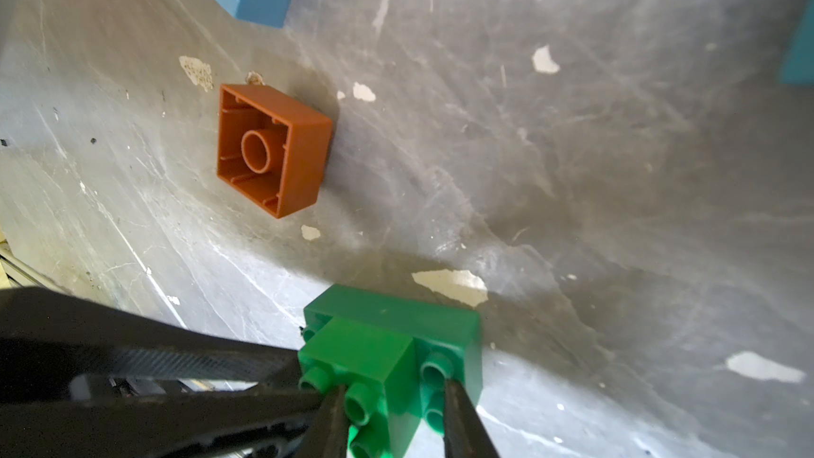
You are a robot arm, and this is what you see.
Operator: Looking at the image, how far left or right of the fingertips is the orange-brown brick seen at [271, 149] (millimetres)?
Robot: 37 millimetres to the left
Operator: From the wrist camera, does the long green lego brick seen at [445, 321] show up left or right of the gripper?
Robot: right
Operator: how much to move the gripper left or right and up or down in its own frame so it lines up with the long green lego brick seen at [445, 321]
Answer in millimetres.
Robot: 16 millimetres to the right, then 21 millimetres up
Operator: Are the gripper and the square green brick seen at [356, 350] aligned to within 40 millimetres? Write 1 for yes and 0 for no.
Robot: 1
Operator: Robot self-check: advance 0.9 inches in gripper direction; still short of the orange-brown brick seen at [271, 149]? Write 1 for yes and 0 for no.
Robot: 1
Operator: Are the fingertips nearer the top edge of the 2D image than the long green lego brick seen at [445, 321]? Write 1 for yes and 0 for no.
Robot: 0
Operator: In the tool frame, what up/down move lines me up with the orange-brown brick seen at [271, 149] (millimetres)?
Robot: 62 millimetres up
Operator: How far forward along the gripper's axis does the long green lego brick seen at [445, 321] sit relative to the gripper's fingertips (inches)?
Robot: 0.4 inches
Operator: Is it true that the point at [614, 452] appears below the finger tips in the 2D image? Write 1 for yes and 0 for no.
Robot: 1
